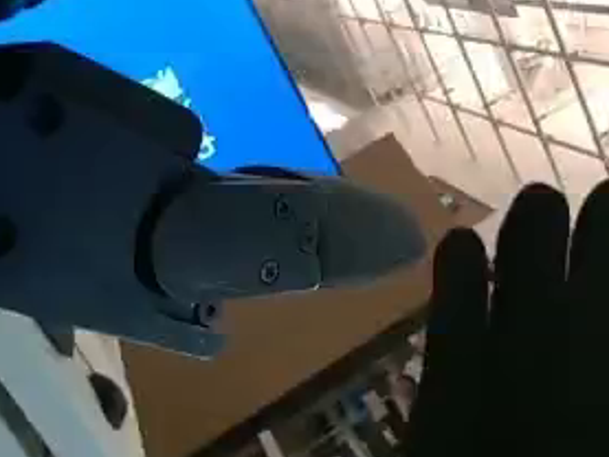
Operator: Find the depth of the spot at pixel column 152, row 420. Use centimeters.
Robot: 360.1 centimeters
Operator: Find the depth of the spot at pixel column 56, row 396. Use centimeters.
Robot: 111.9 centimeters
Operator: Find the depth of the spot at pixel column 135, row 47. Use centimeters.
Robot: 111.0 centimeters
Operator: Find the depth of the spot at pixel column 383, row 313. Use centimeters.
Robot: 388.0 centimeters
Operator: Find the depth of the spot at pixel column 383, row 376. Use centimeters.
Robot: 374.1 centimeters
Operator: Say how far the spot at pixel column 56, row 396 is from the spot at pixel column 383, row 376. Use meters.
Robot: 2.733 meters
